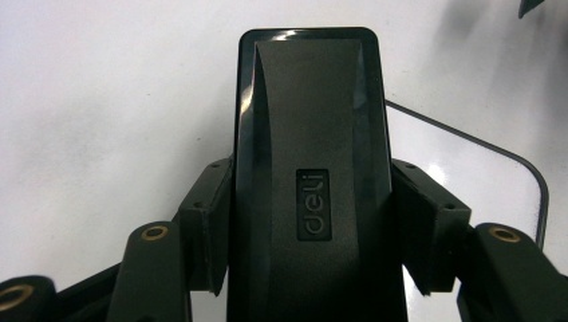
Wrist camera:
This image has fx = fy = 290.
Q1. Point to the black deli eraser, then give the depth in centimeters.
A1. (311,154), 8.2 centimeters

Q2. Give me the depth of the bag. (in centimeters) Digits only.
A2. not visible

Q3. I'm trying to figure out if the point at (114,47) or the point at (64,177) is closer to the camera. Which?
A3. point at (64,177)

